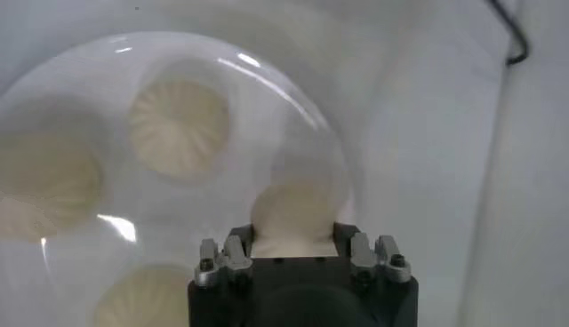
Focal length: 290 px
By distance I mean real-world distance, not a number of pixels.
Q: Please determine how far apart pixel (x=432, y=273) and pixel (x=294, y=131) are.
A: 22.1 cm
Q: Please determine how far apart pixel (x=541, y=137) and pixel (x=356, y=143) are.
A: 24.1 cm
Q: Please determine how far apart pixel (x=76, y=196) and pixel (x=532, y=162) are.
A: 47.8 cm
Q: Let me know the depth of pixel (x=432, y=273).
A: 32.2 cm
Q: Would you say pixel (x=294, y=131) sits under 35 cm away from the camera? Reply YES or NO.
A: YES
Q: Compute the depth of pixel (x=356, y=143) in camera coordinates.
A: 30.5 cm
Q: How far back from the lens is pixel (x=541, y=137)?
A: 35.1 cm
